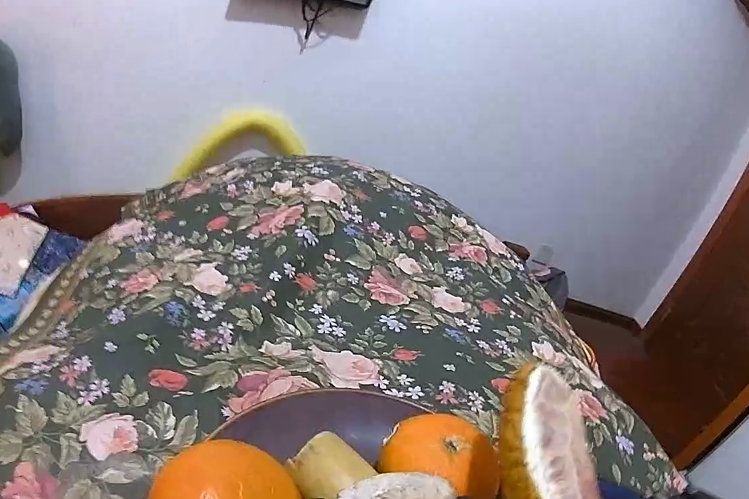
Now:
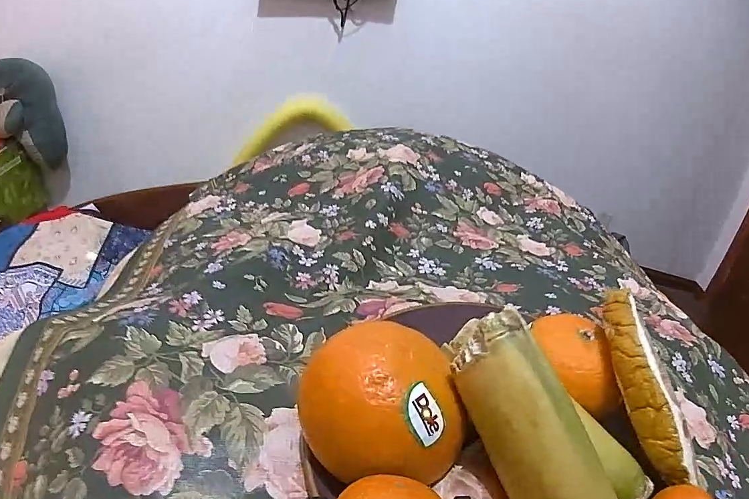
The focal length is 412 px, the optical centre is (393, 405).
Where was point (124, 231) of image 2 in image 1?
[58, 238]
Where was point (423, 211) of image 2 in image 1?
[337, 258]
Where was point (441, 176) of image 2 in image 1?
[364, 217]
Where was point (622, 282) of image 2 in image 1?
[536, 346]
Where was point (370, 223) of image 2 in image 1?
[274, 275]
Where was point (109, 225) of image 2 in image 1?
[44, 231]
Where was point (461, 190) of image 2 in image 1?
[382, 235]
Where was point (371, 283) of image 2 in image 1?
[265, 345]
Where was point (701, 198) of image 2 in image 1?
[649, 238]
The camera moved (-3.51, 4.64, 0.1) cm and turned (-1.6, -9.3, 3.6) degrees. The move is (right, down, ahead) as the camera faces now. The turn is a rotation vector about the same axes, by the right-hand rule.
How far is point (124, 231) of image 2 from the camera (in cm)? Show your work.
Match in image 1: (58, 238)
Lens distortion: too large to triangulate
Estimated depth ≈ 64.2 cm
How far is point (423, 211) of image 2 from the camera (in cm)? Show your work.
Match in image 1: (337, 258)
Lens distortion: too large to triangulate
Estimated depth ≈ 41.5 cm
